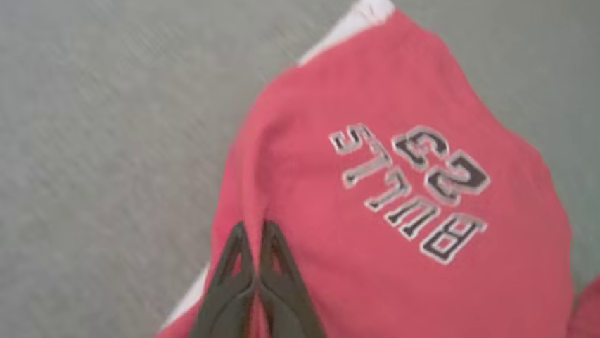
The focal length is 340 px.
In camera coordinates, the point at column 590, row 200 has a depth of 0.229 meters.
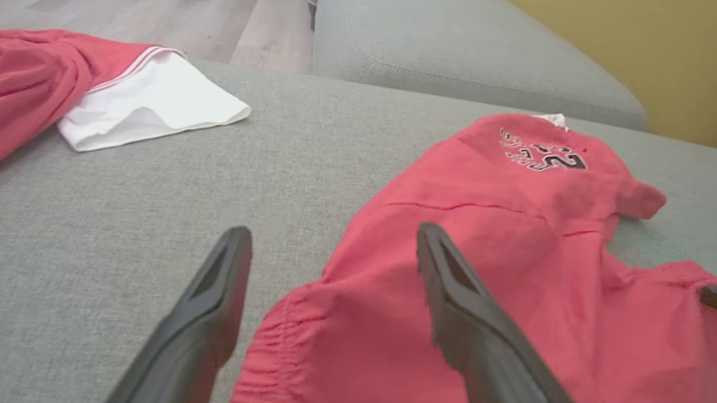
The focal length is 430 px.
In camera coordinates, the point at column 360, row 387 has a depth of 0.154 meters.
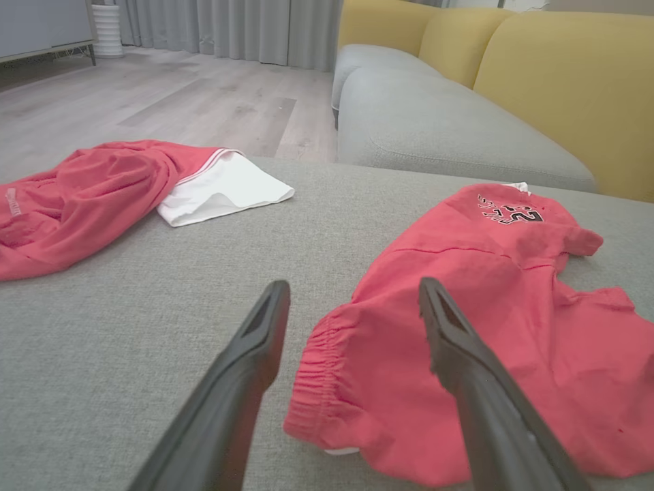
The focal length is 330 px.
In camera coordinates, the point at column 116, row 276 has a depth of 0.252 meters.
